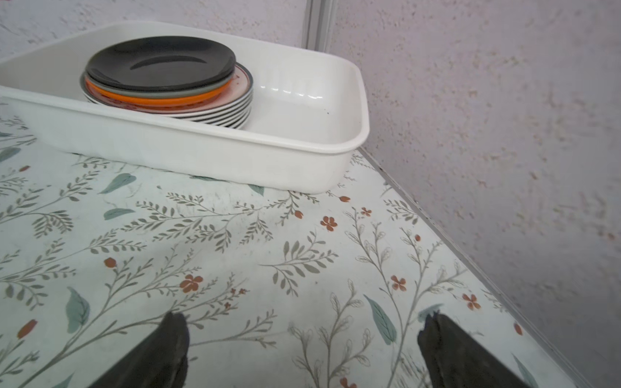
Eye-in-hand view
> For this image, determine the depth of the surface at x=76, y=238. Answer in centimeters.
19.8 cm
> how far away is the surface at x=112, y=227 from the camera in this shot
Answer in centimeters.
20.8 cm
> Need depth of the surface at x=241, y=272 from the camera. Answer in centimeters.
19.8 cm
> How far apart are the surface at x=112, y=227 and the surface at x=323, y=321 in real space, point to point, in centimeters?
18.8 cm
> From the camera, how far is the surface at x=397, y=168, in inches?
14.9 in
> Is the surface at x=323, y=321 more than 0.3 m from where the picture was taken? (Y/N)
N
